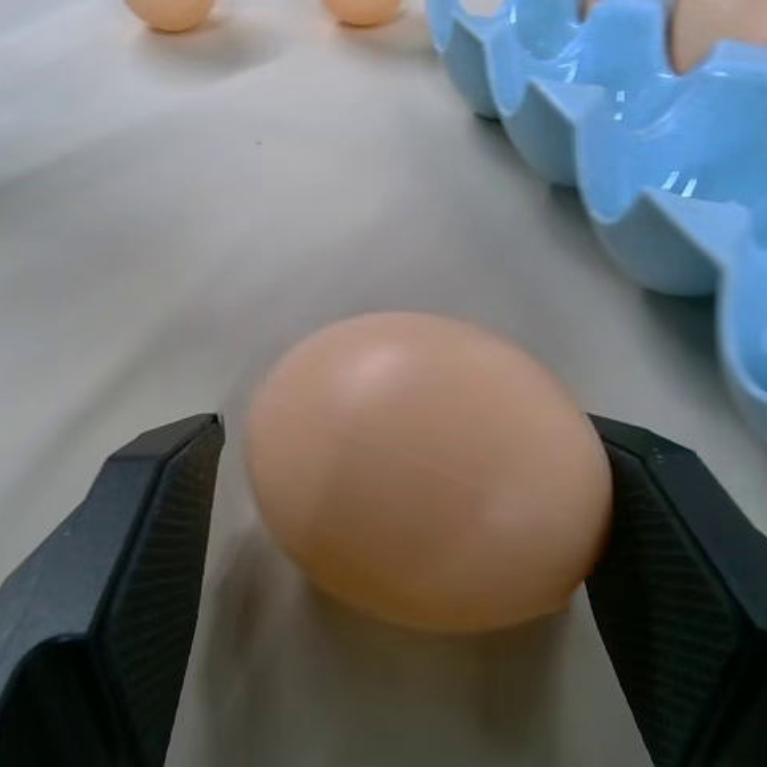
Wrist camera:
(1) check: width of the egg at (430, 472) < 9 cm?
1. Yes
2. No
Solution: 1
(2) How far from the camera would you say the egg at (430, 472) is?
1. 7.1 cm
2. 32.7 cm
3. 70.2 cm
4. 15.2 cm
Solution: 1
